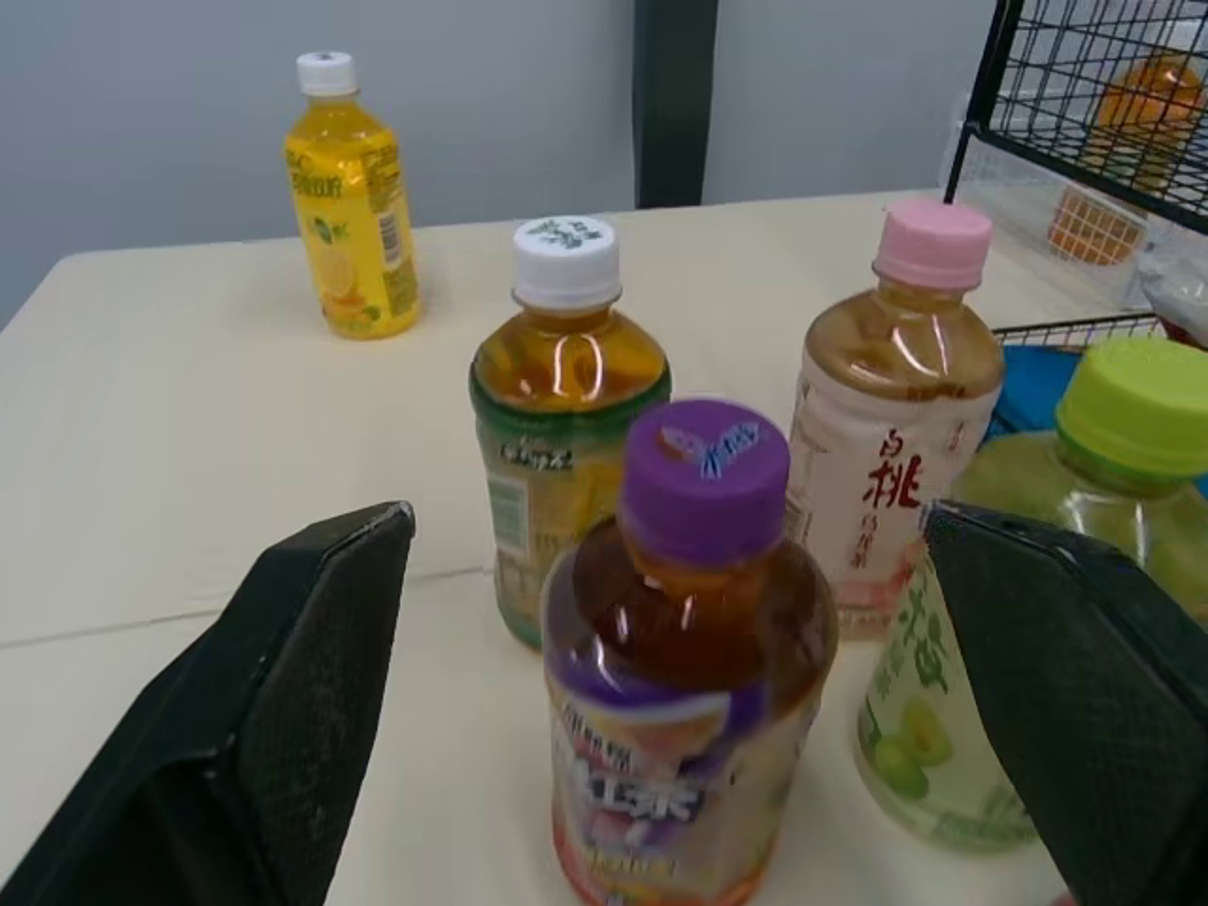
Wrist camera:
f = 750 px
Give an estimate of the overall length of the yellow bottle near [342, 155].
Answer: It measures roughly 15.5cm.
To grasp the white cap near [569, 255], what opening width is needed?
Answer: I'd say 2.8cm.
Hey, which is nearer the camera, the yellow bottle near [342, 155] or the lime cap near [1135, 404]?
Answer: the lime cap
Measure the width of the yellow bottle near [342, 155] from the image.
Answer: About 6.0cm.
